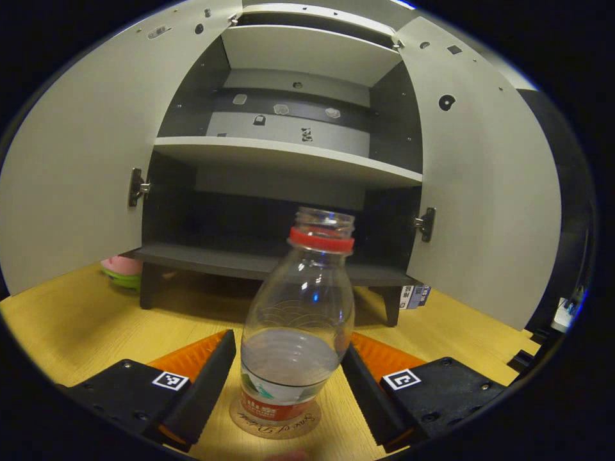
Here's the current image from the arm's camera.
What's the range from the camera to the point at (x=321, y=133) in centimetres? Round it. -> I'd estimate 54 centimeters.
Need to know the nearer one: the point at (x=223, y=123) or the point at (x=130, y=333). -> I'd say the point at (x=130, y=333).
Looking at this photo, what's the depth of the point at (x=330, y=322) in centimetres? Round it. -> 10 centimeters, roughly.
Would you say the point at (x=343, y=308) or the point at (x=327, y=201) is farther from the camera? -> The point at (x=327, y=201).
